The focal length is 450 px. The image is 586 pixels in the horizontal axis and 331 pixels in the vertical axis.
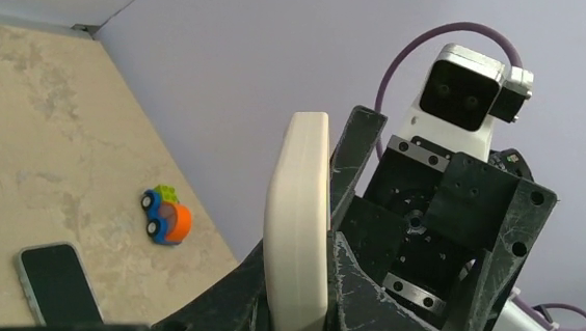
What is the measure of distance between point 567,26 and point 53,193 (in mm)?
825

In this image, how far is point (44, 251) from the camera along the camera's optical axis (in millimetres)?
548

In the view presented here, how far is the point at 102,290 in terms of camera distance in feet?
1.959

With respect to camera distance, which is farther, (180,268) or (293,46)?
(293,46)

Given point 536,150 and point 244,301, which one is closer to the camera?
point 244,301

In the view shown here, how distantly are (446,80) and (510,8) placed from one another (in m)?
0.581

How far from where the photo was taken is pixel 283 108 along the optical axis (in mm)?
850

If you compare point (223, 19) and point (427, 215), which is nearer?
point (427, 215)

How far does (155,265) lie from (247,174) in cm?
25.8

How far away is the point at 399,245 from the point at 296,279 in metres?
0.187

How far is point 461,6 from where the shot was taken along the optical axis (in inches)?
29.32

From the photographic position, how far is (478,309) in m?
0.193

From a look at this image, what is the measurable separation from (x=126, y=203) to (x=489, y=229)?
60.1 centimetres

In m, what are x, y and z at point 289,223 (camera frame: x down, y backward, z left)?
(0.012, -0.090, 0.001)

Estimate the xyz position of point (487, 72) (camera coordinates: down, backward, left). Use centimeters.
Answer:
(-5.4, -25.0, -11.3)

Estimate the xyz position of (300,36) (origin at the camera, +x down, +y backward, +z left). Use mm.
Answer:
(-238, -826, -16)

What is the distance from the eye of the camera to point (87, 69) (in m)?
0.827

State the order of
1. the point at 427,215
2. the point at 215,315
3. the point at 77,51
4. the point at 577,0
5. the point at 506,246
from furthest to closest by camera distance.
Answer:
the point at 77,51
the point at 577,0
the point at 427,215
the point at 506,246
the point at 215,315

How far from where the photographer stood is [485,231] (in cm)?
24.8

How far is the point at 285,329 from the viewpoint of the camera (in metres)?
0.090

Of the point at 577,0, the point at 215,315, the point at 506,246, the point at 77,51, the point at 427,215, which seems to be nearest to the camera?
the point at 215,315

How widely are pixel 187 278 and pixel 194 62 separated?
41.3cm

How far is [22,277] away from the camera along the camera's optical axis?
0.514 m
